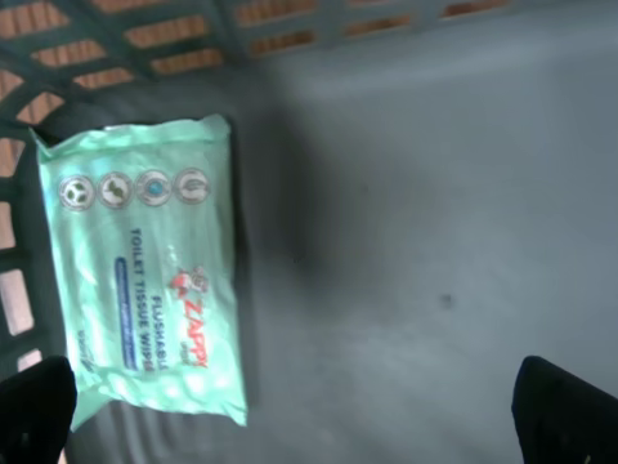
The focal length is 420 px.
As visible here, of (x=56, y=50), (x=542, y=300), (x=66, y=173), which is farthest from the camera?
(x=542, y=300)

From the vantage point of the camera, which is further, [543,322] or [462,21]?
[543,322]

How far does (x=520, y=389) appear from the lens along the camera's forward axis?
89 mm

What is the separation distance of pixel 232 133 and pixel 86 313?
0.319ft

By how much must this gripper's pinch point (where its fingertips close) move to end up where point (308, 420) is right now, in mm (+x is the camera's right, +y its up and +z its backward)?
(6, -54, -99)

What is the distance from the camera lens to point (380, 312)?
190 millimetres

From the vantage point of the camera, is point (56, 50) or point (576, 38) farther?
point (576, 38)

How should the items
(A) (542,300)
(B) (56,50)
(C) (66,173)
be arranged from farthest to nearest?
(A) (542,300) > (C) (66,173) > (B) (56,50)

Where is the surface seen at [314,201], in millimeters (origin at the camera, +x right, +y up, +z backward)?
(2, 13, -186)

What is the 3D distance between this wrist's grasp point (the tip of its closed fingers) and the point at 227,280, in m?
0.086

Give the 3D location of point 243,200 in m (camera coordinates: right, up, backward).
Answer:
(-0.029, 0.014, -0.185)

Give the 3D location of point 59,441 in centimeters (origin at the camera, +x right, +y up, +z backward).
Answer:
(-5.4, -4.5, -8.7)

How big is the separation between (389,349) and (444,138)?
0.317 ft

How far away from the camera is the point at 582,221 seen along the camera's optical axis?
187mm

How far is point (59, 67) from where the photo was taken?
0.144 metres

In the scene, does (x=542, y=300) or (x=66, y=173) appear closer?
(x=66, y=173)

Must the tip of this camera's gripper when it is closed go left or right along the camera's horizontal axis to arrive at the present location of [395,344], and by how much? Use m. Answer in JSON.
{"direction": "right", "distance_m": 0.045}

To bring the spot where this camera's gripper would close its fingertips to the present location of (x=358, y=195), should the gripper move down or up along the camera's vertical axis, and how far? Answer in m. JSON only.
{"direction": "up", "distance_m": 0.050}

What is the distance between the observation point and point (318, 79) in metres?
0.180

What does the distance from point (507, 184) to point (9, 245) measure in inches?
8.34

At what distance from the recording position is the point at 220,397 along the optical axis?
0.601 feet

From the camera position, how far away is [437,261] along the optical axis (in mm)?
188

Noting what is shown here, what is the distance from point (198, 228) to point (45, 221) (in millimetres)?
68

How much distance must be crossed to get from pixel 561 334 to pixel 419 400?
0.070 meters

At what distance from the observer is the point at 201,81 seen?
0.572 ft

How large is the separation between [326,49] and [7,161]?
137 millimetres

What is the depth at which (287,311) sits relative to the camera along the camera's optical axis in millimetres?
190
